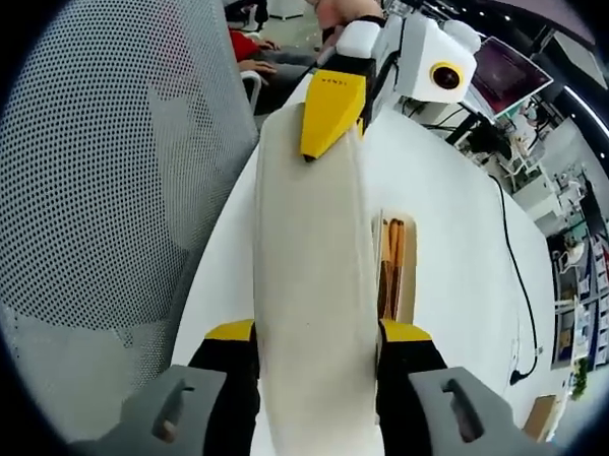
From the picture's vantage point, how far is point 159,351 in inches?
5.92

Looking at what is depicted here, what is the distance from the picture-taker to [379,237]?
0.234m

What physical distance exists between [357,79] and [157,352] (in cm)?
26.9

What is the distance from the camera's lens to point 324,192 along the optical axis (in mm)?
96

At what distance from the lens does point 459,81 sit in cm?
10.2

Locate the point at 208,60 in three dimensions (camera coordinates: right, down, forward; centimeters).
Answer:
(-8.7, -15.0, 13.4)

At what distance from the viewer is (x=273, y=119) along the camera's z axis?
0.115 m

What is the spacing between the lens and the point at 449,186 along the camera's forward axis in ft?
1.099

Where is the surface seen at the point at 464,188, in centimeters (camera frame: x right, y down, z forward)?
(33.1, -8.3, 35.3)

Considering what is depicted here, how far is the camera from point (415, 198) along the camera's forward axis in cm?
29.0

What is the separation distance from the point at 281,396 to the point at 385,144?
14.30 inches

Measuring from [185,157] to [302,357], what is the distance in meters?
0.177

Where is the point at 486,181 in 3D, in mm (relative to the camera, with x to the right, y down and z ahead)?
(488, -127, 415)

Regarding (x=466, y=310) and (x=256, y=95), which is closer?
(x=466, y=310)

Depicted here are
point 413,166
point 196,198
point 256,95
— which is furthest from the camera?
point 256,95

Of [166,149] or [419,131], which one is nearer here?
[166,149]

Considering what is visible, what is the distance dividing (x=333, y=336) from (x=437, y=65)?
0.190 meters

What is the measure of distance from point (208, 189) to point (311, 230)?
0.525 ft

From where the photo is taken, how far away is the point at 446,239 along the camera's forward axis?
0.276 m

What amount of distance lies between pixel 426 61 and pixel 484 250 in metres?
0.355

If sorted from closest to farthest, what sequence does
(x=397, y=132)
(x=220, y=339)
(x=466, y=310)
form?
1. (x=220, y=339)
2. (x=466, y=310)
3. (x=397, y=132)

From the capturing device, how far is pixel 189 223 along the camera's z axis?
192 mm

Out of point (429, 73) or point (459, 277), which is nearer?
point (429, 73)
